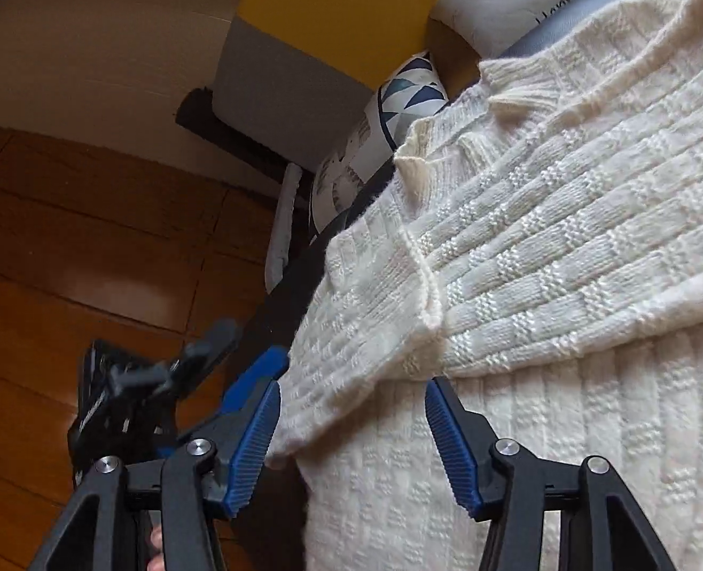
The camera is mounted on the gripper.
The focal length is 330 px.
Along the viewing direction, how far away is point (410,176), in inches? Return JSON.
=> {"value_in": 9.4}
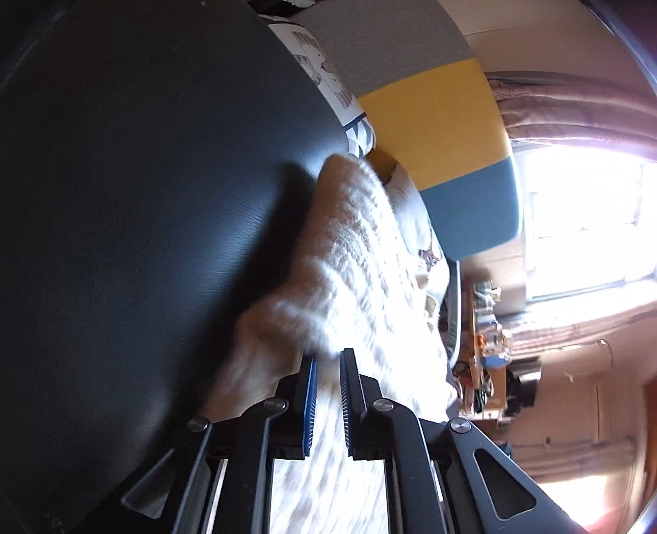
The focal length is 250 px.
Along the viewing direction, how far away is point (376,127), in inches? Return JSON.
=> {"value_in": 26.7}
